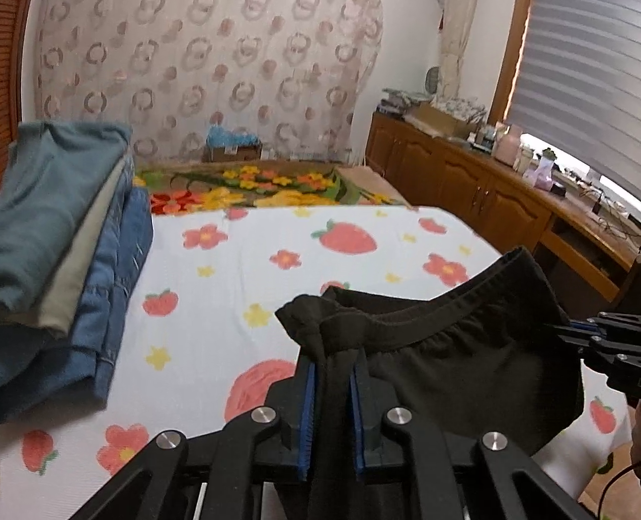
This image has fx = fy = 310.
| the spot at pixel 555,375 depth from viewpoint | 141 mm |
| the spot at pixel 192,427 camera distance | 168 mm |
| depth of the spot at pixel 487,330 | 152 mm |
